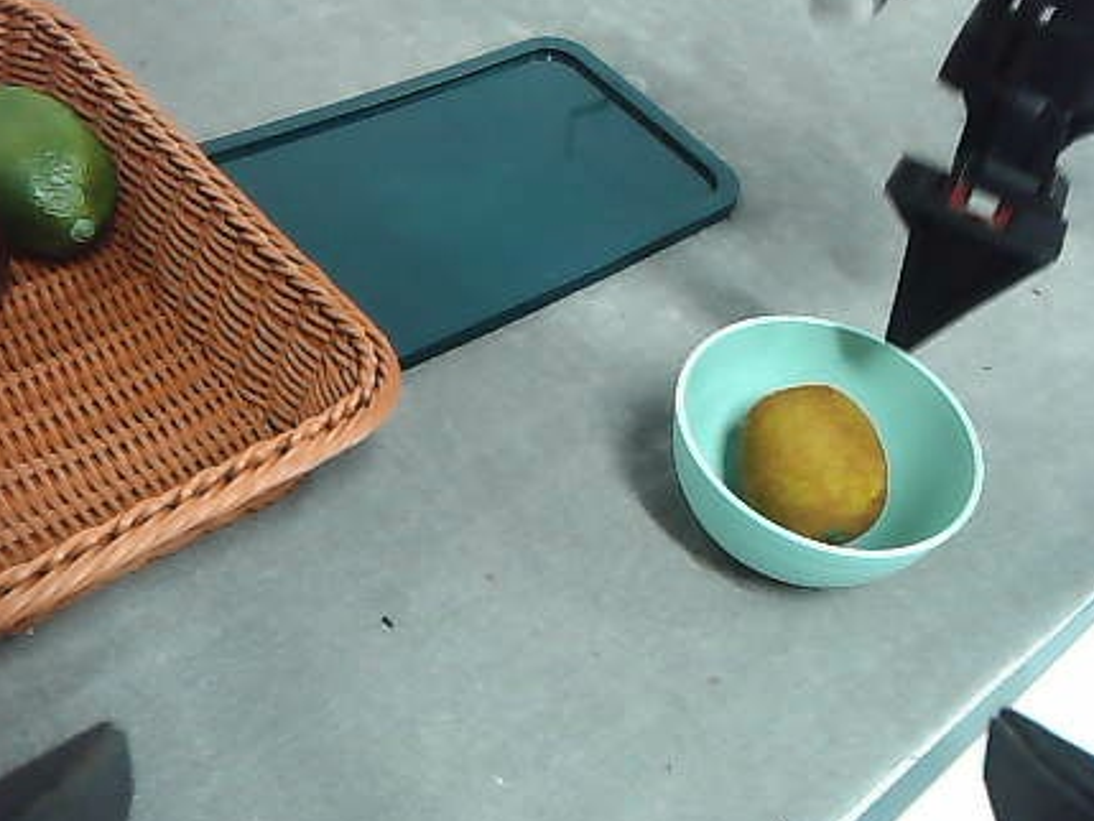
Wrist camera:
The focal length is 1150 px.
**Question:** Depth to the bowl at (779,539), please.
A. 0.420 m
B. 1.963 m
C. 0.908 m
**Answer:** A

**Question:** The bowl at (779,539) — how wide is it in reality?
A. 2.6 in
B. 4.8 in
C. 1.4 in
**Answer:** B

